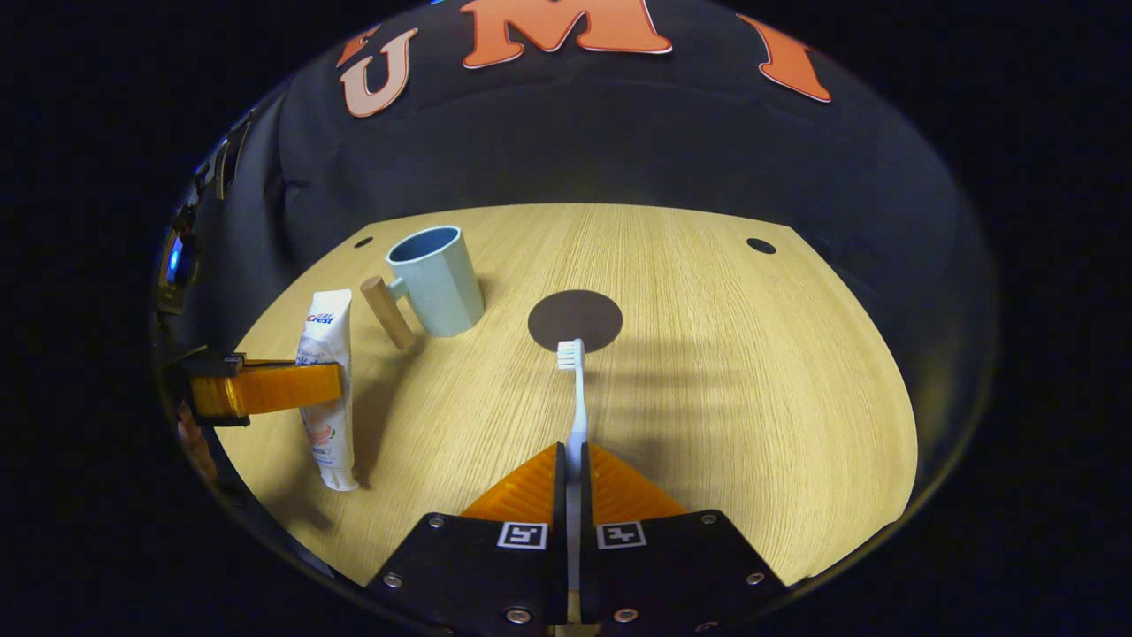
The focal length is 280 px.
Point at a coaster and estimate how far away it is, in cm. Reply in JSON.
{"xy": [575, 320], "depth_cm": 26.7}
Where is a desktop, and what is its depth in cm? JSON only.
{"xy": [752, 398], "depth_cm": 18.6}
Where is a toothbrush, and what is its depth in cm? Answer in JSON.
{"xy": [579, 423], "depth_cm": 15.0}
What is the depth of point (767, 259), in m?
0.34
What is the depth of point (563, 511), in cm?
7.9
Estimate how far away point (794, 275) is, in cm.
30.6
